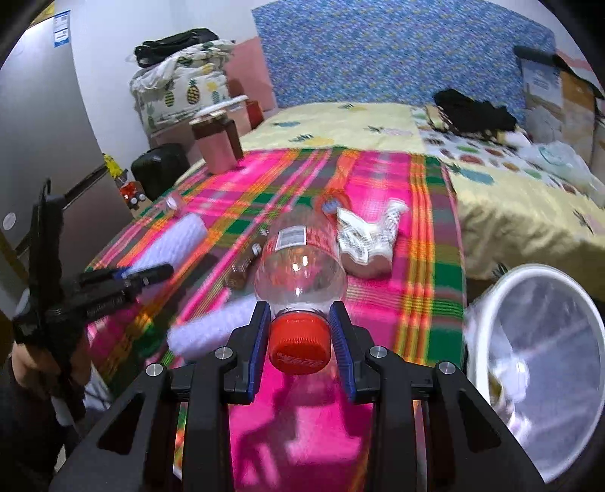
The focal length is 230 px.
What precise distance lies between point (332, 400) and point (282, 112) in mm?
1448

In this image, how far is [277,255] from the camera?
0.414 feet

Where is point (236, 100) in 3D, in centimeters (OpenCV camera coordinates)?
(-31.5, -80.6, 102.7)

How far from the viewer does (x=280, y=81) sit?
1.243 meters

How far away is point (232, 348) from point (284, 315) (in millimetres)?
33

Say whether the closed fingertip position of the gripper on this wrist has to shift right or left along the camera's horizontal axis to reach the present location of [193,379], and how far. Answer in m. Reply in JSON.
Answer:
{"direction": "left", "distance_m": 0.034}

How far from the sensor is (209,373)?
0.218ft

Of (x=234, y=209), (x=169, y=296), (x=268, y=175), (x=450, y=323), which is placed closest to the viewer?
(x=450, y=323)

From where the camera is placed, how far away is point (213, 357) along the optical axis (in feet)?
0.245

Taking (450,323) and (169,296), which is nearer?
(450,323)

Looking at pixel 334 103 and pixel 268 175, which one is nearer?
pixel 268 175

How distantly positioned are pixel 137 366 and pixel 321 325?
8.12 inches

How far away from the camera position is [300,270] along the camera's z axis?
0.383 feet

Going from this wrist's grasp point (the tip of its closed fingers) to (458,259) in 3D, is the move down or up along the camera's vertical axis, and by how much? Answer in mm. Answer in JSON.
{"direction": "up", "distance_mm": 27}

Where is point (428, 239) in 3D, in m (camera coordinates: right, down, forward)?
(0.153, -0.014, 0.236)

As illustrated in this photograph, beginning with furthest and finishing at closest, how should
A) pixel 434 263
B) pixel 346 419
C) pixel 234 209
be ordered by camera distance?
pixel 234 209, pixel 434 263, pixel 346 419

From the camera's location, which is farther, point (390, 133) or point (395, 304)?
point (390, 133)

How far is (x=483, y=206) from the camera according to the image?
386mm

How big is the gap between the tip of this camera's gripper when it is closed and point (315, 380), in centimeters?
6.7

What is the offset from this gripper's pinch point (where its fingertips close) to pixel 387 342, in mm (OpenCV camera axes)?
(72, 36, 37)

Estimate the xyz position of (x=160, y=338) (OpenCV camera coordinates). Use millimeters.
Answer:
(-140, 90, 202)

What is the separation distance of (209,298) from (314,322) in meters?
0.167

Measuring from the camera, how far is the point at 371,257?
7.81 inches

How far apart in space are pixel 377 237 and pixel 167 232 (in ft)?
0.717

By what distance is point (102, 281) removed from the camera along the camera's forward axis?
0.182 m

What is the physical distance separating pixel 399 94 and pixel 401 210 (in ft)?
4.145

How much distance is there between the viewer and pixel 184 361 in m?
0.181
